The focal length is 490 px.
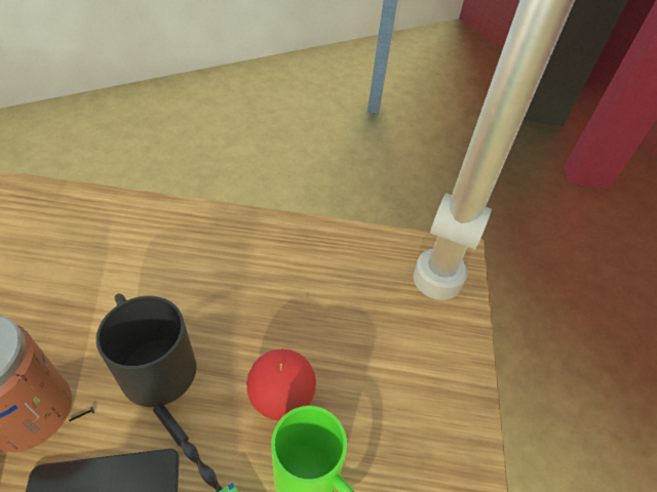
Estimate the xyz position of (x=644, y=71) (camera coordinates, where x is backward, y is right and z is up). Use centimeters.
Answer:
(-182.6, 118.2, 65.5)

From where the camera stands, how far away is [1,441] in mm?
469

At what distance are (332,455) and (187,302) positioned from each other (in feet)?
0.876

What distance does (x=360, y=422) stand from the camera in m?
0.542

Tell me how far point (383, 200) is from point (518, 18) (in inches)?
67.44

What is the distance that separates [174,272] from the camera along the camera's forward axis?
660 millimetres

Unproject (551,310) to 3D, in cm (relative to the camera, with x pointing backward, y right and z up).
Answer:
(-178.6, 81.8, -23.5)

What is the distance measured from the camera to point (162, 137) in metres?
2.291

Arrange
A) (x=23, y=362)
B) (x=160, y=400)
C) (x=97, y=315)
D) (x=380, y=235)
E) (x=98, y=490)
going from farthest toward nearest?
(x=380, y=235)
(x=97, y=315)
(x=160, y=400)
(x=98, y=490)
(x=23, y=362)

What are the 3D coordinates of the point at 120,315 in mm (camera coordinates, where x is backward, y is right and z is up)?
(-522, -222, -74)

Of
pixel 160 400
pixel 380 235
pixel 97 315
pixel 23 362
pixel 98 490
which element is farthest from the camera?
pixel 380 235

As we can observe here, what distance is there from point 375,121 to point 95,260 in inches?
79.31

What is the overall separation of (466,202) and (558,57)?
2162 mm

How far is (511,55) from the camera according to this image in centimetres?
41.6

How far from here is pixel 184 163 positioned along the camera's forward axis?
218.3cm

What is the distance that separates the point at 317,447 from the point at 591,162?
2.099 m

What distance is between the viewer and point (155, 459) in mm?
495

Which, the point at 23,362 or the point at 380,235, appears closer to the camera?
the point at 23,362

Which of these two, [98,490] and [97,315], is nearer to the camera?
[98,490]

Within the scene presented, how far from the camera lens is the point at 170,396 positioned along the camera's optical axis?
53.3cm

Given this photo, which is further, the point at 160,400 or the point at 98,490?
the point at 160,400

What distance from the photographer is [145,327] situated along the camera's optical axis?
561mm

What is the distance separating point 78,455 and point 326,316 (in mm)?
312
